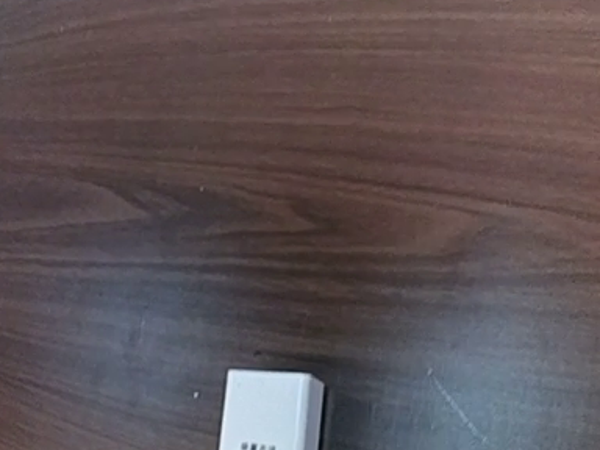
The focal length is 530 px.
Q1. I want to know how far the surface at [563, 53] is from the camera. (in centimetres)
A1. 22.3

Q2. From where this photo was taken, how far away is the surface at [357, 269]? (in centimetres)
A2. 20.2

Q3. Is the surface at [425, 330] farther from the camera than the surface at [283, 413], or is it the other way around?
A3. surface at [425, 330]

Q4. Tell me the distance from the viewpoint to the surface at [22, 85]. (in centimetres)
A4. 33.0

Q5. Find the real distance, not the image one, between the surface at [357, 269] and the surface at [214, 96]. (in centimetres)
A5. 12.3

